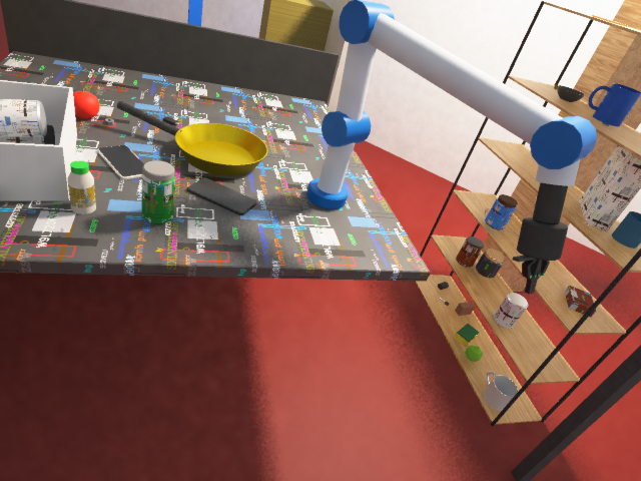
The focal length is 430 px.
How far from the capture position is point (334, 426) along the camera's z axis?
1.322m

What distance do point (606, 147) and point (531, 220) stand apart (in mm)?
1206

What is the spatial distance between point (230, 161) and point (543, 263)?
78.3 centimetres

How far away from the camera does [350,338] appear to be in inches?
64.09

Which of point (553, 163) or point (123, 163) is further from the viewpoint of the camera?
point (123, 163)

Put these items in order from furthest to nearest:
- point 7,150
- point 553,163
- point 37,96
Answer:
point 37,96, point 7,150, point 553,163

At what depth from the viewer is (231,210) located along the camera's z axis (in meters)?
0.970

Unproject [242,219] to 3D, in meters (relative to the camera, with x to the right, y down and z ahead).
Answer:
(-0.173, -0.046, 0.958)

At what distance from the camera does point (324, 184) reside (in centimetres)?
106.7

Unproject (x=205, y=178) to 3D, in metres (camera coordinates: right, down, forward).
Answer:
(-0.278, -0.149, 1.042)

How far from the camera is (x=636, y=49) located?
4.688ft

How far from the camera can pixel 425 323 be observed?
70.69 inches

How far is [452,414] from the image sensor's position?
146.3 cm

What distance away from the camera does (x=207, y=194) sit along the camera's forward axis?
3.245 feet

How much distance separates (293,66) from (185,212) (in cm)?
94.6

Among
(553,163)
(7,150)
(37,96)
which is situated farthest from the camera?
(37,96)

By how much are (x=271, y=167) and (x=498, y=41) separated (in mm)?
2056

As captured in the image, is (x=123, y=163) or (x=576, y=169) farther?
(x=123, y=163)

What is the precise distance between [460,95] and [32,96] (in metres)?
0.942

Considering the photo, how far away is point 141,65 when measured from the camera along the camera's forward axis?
1.513 meters

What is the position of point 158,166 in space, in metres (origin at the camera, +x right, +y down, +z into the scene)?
(-0.312, -0.142, 0.830)

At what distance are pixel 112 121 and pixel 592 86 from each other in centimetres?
159.5
